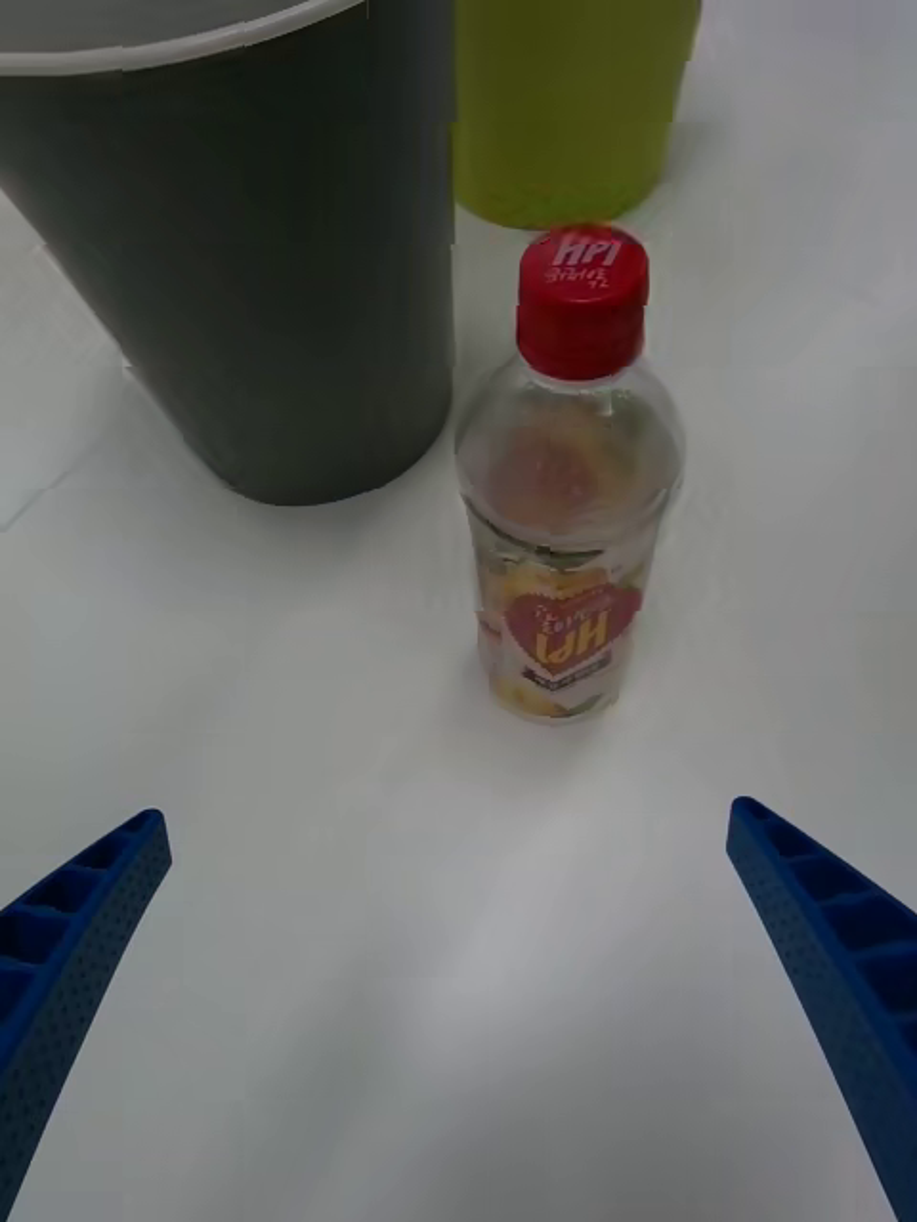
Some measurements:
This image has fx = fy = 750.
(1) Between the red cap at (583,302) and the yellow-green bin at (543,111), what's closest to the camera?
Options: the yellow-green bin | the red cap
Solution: the red cap
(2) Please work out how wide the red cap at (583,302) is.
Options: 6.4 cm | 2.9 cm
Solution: 2.9 cm
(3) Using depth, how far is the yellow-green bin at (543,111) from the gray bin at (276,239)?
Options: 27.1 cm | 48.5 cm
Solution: 27.1 cm
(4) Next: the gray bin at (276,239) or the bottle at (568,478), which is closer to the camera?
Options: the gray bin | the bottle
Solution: the bottle
